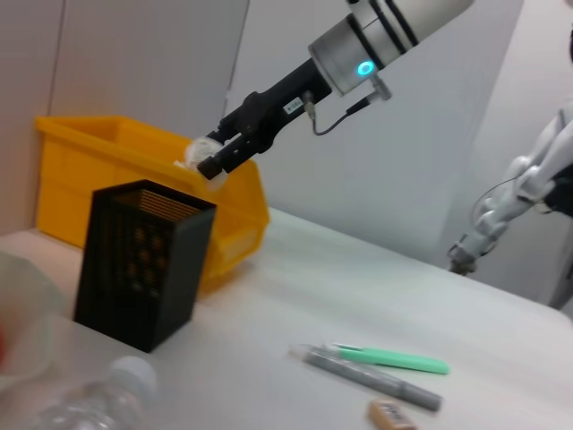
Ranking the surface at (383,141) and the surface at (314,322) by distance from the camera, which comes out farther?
the surface at (383,141)
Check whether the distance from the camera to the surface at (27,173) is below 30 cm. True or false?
false
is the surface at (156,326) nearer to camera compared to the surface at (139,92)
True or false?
true
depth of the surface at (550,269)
224.4 cm
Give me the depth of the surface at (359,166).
88.5 cm
